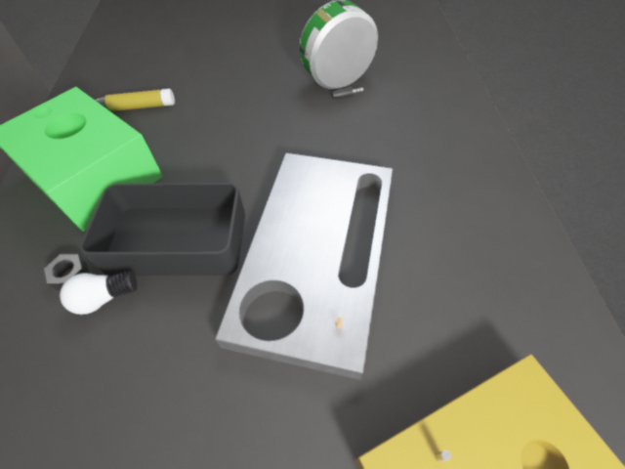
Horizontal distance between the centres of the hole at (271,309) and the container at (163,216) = 116 millimetres
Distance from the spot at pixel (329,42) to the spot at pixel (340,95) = 58 millimetres
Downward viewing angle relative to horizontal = 56°
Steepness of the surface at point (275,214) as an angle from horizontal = 0°
